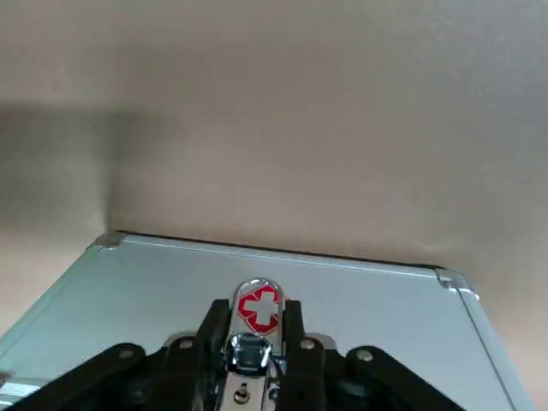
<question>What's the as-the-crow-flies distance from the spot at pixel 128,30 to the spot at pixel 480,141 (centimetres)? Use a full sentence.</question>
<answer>The spot at pixel 128,30 and the spot at pixel 480,141 sit about 18.8 centimetres from each other.</answer>
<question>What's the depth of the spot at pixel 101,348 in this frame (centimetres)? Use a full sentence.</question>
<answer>The distance from the camera to the spot at pixel 101,348 is 15.2 centimetres.</answer>
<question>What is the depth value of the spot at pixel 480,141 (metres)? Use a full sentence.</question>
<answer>The range from the camera to the spot at pixel 480,141 is 0.172 metres.</answer>
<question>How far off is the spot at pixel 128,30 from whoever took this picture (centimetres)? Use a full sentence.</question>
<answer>From the lens, the spot at pixel 128,30 is about 16.4 centimetres away.</answer>
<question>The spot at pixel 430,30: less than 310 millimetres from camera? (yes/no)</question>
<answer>yes</answer>
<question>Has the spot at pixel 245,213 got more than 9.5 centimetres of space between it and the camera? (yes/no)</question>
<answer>yes</answer>
